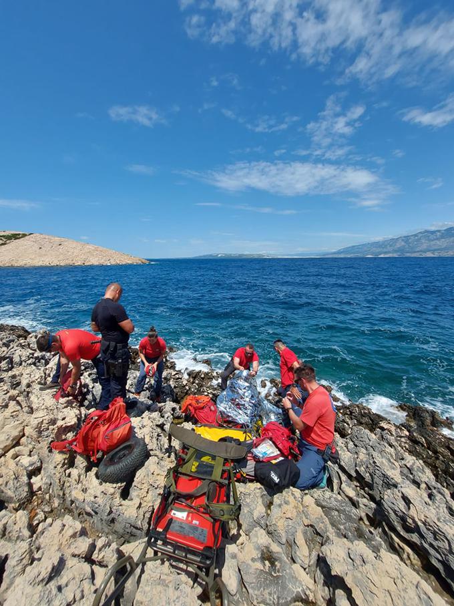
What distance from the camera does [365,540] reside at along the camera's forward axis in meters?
3.78

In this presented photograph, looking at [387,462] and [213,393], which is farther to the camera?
[213,393]

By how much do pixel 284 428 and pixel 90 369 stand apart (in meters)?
6.91

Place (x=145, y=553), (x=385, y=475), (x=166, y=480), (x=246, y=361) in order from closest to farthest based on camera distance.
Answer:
(x=145, y=553)
(x=166, y=480)
(x=385, y=475)
(x=246, y=361)

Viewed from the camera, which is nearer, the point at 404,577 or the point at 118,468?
the point at 404,577

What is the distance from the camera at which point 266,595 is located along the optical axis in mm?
3191

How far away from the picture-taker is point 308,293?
115 feet

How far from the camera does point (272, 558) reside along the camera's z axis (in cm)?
354

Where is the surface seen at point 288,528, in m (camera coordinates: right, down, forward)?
(0.95, 3.51, 3.82)

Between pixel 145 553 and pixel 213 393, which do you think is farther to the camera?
pixel 213 393

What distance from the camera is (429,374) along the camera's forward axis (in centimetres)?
1241

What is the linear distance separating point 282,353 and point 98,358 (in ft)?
18.5

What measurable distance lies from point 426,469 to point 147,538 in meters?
5.33

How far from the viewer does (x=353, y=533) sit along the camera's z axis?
3.85 m

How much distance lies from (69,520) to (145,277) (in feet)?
190

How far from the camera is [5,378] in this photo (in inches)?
260

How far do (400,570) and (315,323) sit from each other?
1850 cm

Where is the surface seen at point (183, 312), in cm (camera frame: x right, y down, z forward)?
(-433, 93, 2433)

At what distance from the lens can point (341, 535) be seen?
3.79 m

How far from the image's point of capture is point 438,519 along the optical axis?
146 inches

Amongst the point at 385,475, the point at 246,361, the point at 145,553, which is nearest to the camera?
the point at 145,553

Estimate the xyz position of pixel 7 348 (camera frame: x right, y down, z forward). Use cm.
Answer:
(-907, 188, 1016)

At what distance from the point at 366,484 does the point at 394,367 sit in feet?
34.4
